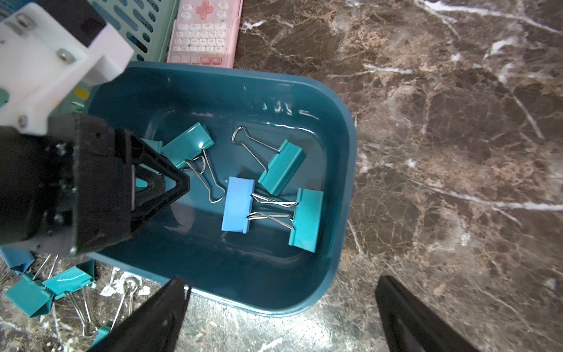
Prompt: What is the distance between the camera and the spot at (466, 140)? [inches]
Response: ~7.3 in

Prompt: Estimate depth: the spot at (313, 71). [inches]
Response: ~8.5 in

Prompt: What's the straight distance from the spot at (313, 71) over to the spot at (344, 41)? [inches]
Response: ~1.7 in

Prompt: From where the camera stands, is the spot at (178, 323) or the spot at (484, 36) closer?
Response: the spot at (178, 323)

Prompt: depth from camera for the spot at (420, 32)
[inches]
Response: ~7.9 in

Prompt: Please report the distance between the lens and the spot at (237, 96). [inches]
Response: ~7.4 in

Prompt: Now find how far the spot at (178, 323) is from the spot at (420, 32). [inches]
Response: ~11.6 in

